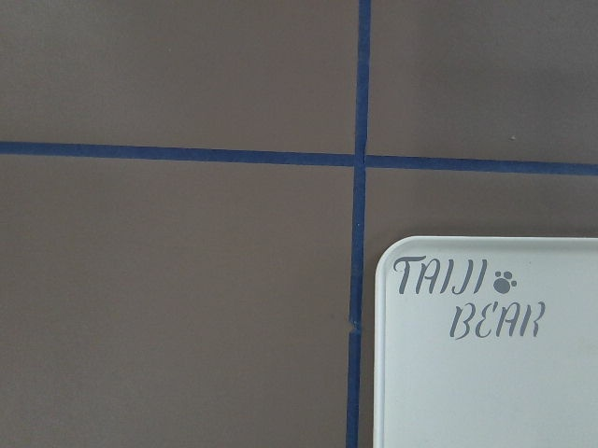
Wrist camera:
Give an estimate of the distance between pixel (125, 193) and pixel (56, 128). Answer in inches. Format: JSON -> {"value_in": 2.9}
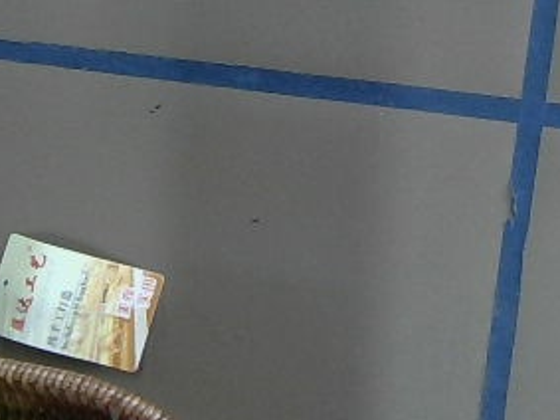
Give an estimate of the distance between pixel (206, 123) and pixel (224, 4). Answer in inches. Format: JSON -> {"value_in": 2.0}
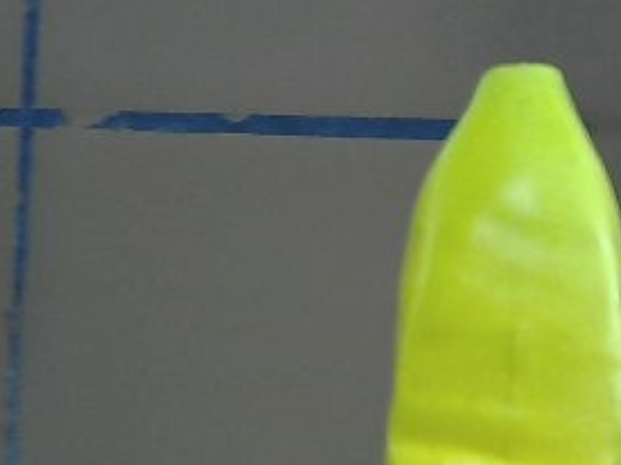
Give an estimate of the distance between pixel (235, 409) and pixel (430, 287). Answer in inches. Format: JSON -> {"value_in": 16.2}
